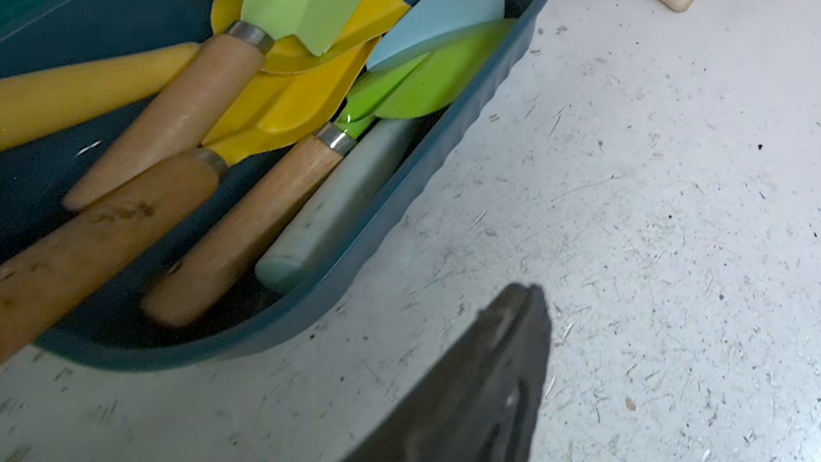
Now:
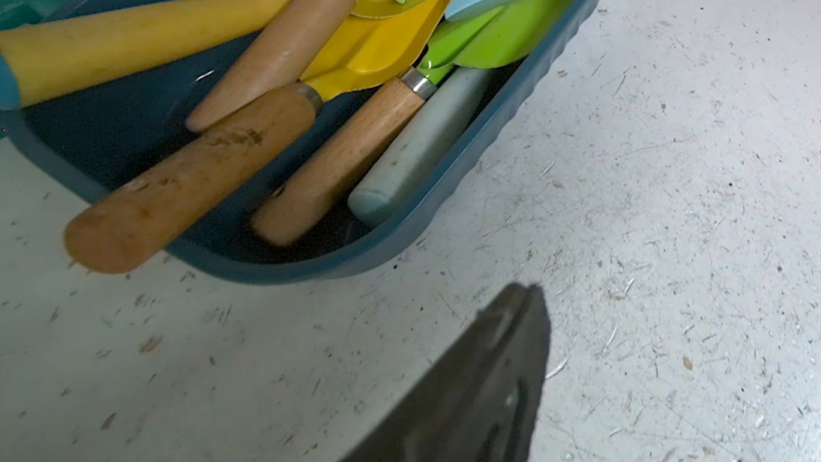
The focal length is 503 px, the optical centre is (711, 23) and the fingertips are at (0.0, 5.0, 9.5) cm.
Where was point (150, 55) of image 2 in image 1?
[23, 130]
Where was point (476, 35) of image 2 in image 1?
[399, 84]
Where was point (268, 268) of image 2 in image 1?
[161, 353]
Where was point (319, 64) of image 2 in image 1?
[223, 126]
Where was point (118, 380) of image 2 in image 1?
out of view
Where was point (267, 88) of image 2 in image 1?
[161, 156]
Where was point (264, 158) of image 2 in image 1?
[156, 232]
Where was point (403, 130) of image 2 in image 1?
[318, 190]
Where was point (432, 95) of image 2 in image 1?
[351, 150]
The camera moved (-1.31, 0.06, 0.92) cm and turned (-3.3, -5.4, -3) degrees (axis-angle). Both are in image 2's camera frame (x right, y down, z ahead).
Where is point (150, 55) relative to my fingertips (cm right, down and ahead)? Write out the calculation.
Match in image 1: (23, 130)
Lens distortion: small
With the camera's turn undone = (23, 130) rotated by (3.3, 5.4, 3) degrees = (145, 59)
Shift in x = 145 - 150 = -5 px, too small to triangulate
Depth by eye ≈ 20.0 cm
Right of the camera = (x - centre x) × depth / focal length = (150 - 711) × 20.0 / 503 = -22.3 cm
Down from the camera = (y - centre y) × depth / focal length = (55 - 23) × 20.0 / 503 = 1.3 cm
Offset = (right, down, depth) - fingertips = (-22.3, 1.3, 20.0) - (0.0, 5.0, 9.5) = (-22.3, -3.7, 10.5) cm
Between the fingers? no
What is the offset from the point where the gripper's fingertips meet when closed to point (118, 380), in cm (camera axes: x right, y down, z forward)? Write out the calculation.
Match in image 1: out of view, so can't triangulate
Depth by eye ≈ 19.8 cm
Right of the camera ≈ -23.4 cm
Down from the camera ≈ 13.2 cm
Offset = (right, down, depth) - fingertips = (-23.4, 13.2, 19.8) - (0.0, 5.0, 9.5) = (-23.4, 8.2, 10.3) cm
Between the fingers? no
